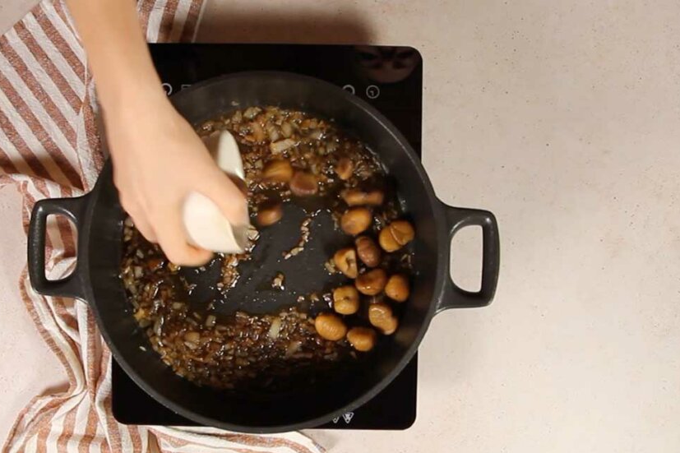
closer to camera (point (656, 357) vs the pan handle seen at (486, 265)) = The pan handle seen at (486, 265)
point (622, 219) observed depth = 106.4 cm
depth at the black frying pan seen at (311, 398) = 103.5 cm
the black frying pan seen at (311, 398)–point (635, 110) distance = 40.5 cm
